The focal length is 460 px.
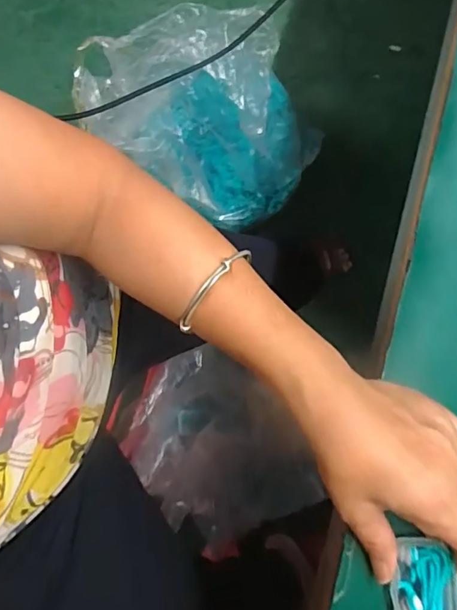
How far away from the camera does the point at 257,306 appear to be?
29.2 centimetres

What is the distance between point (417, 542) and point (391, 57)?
1.08 m

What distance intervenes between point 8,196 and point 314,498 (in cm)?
77.9

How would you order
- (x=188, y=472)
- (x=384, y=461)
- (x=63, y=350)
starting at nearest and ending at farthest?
1. (x=384, y=461)
2. (x=63, y=350)
3. (x=188, y=472)

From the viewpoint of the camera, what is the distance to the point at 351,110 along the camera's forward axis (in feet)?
3.51

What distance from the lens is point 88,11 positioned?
104.2cm

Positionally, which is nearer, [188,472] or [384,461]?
[384,461]

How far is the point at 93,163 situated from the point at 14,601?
0.42m

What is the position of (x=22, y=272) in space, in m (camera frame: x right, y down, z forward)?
(-0.129, -0.025, 0.285)

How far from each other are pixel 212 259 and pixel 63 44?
1.00 m

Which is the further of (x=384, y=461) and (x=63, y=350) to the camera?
(x=63, y=350)

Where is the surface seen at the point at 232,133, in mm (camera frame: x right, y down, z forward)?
(8, -367, 892)

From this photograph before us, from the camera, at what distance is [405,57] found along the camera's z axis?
3.408 ft

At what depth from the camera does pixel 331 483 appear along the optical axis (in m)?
0.30

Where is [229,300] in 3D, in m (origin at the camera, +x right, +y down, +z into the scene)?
(0.000, -0.009, 0.289)

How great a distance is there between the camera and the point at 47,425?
1.156 ft

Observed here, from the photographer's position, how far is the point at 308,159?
3.281 feet

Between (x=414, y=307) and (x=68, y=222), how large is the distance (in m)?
0.24

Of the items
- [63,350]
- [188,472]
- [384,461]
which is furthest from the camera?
[188,472]

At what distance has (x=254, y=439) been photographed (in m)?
0.82

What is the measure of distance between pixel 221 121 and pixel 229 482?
0.65m

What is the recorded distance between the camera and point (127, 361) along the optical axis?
560mm
